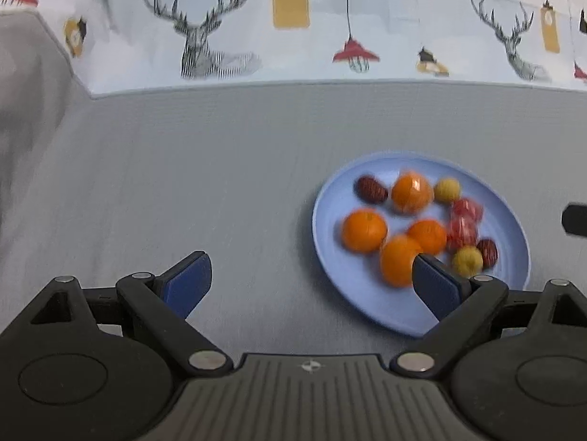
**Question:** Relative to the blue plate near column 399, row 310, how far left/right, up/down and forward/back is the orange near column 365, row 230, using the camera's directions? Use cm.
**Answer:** left: 2.5 / up: 5.9 / forward: 2.9

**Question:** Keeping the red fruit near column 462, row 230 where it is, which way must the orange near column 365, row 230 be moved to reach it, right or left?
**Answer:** right

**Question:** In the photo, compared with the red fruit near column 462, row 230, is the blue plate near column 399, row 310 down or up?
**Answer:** down

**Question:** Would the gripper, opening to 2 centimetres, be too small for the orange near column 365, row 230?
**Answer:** yes

